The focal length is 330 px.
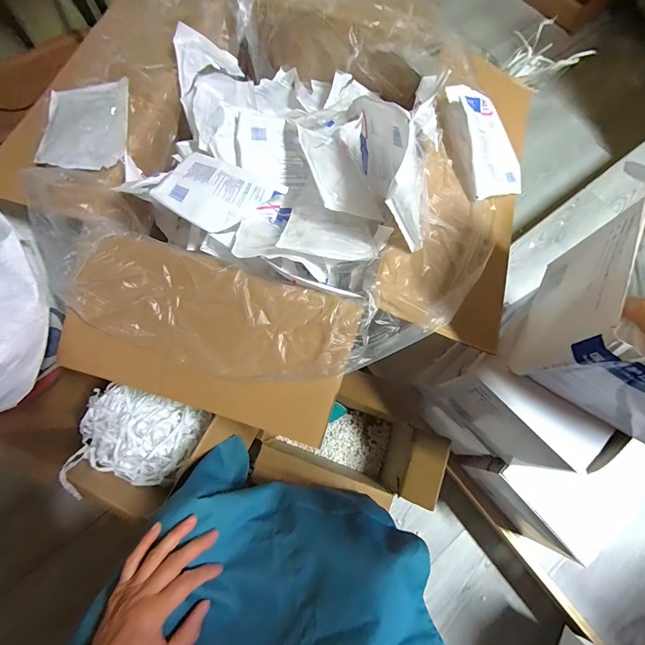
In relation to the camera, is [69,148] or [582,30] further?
[582,30]

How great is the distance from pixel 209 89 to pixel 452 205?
44.3 cm

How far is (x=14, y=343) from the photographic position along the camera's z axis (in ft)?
1.301

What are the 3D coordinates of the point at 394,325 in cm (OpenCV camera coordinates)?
(9.5, 0.4, 44.3)

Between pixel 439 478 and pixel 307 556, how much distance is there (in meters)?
0.327

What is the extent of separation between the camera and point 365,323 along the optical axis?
17.10 inches

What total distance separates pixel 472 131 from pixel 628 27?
5.329 feet

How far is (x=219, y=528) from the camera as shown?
0.423m

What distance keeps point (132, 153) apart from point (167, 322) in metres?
0.269

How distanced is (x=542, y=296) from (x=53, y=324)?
2.331 feet

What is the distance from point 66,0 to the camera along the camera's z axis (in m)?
1.106

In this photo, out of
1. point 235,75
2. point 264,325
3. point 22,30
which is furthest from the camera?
point 22,30

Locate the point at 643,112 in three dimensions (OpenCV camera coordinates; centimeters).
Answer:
(133.2, -87.0, 138.5)

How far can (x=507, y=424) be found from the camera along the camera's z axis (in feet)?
1.984

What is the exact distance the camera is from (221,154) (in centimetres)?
52.0

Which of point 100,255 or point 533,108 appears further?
point 533,108

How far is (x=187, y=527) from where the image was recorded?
0.406 meters

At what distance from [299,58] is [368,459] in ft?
3.043

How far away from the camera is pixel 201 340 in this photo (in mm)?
448

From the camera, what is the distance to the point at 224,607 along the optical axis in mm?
386

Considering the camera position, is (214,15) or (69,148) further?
(214,15)

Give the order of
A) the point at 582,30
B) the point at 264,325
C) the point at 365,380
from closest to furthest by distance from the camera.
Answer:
1. the point at 264,325
2. the point at 365,380
3. the point at 582,30

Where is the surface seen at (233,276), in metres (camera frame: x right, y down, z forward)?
(-0.116, -0.060, 0.438)
